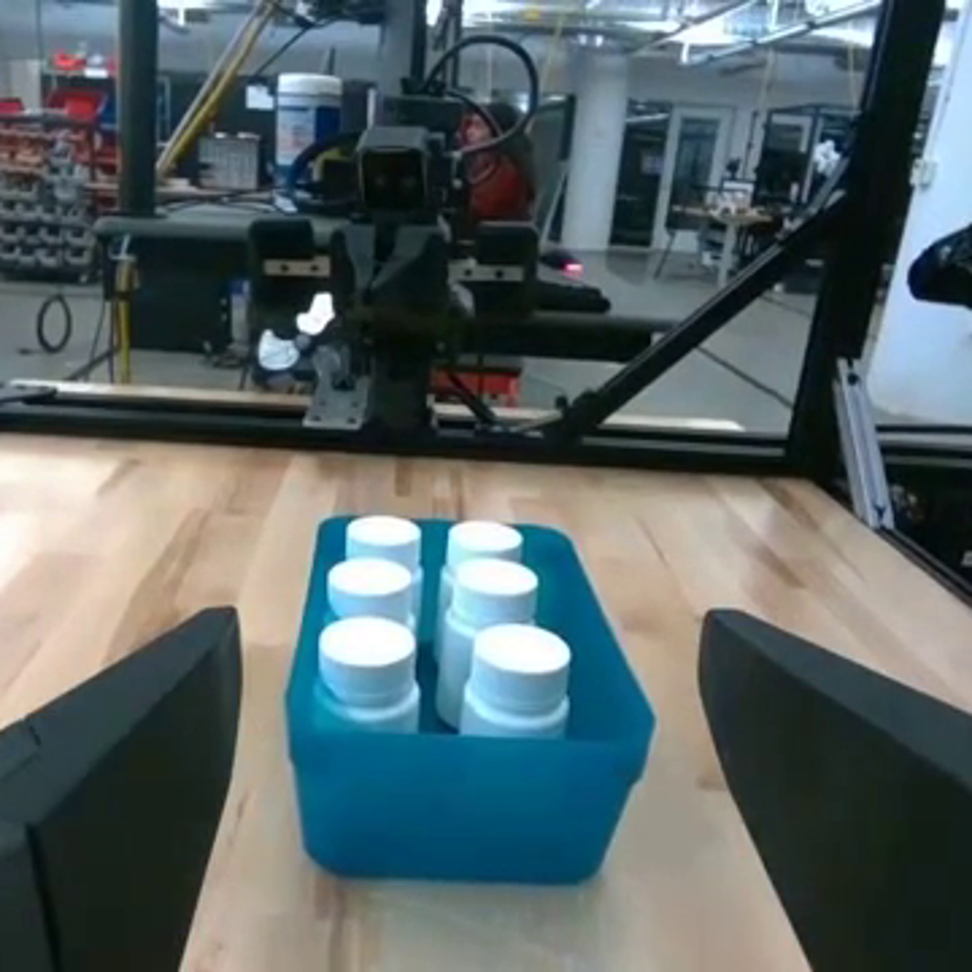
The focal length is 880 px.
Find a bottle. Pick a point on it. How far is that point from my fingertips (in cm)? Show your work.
Where the fingertips would meet: at (477, 647), depth ≈ 11.0 cm
Bottle: at (517, 687), depth ≈ 31.7 cm
Ahead = object depth − fingertip depth = 31.7 − 11.0 = 20.7 cm
Right of the fingertips ≈ 3.4 cm
Down from the fingertips ≈ 5.1 cm
Straight-line distance = √(ahead² + right² + down²) = √(20.7² + 3.4² + 5.1²) = 21.6 cm
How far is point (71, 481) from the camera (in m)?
0.616
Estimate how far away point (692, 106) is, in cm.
408.6
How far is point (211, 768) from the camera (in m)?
0.092
